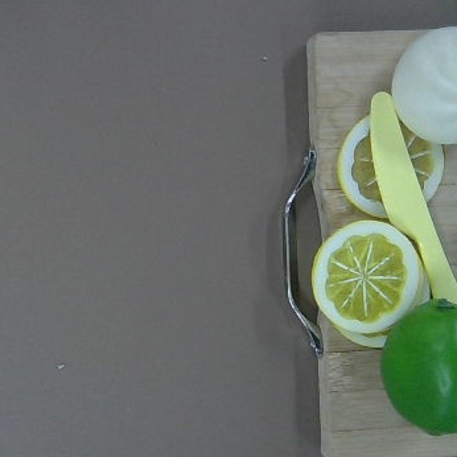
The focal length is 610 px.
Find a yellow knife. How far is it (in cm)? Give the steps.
Pixel: (400, 189)
Opposite edges: (387, 212), (425, 198)
Size in the image = √((425 - 387)² + (212 - 198)²) = 40 px
True size ≈ 2.2 cm
Depth = focal length × true size / size in the image = 610 × 2.2 / 40 = 33.5 cm
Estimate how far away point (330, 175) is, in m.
0.335
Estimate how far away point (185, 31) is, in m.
0.342
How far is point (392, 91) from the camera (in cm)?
32.1
